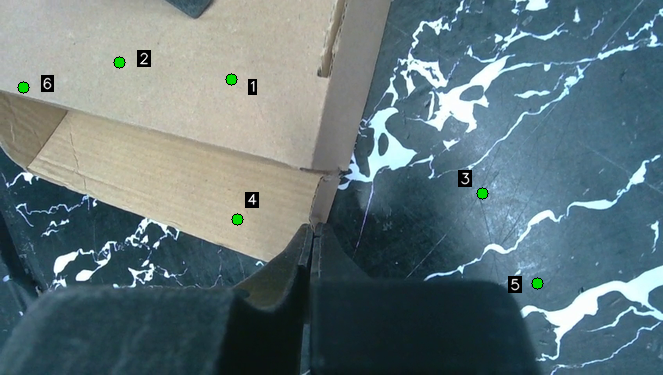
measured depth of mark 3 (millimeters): 144
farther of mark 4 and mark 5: mark 4
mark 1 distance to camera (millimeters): 116
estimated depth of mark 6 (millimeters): 139
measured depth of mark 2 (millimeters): 126
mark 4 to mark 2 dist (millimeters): 81
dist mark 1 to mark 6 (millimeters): 96
